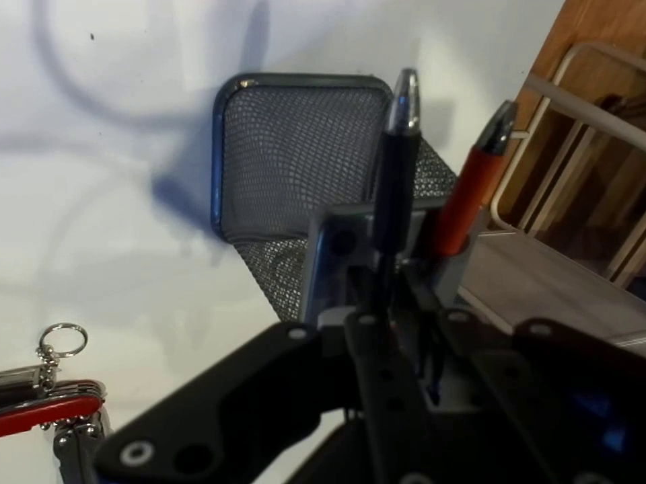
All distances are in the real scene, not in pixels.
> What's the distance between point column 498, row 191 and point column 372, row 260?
135.0 cm.
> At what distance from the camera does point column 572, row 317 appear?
105.8 cm.
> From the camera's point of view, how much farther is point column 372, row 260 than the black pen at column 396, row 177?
2.8 cm.
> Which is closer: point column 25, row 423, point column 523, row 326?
Point column 523, row 326.
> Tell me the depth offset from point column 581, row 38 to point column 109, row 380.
-97.0 cm.
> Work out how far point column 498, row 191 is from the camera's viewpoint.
142.8 cm.
